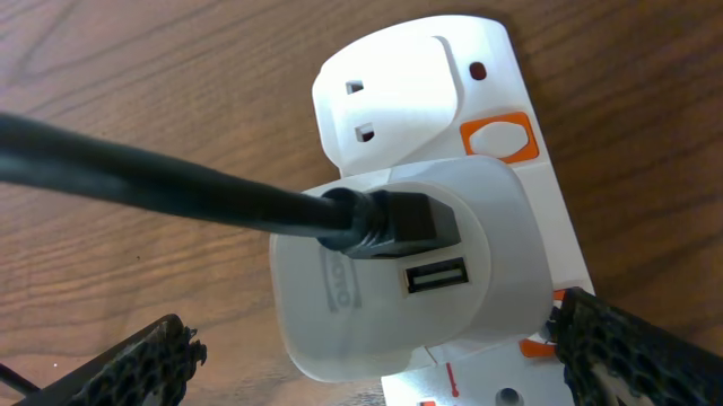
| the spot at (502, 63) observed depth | 11.4 centimeters |
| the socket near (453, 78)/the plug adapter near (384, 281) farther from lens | the socket |
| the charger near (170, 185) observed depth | 3.1 centimeters |
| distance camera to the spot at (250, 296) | 16.2 centimeters |
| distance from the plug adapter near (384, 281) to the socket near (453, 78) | 6.9 centimeters |
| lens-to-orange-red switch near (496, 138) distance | 11.1 centimeters |
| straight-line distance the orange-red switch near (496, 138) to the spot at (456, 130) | 1.2 centimeters |
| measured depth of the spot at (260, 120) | 17.3 centimeters |
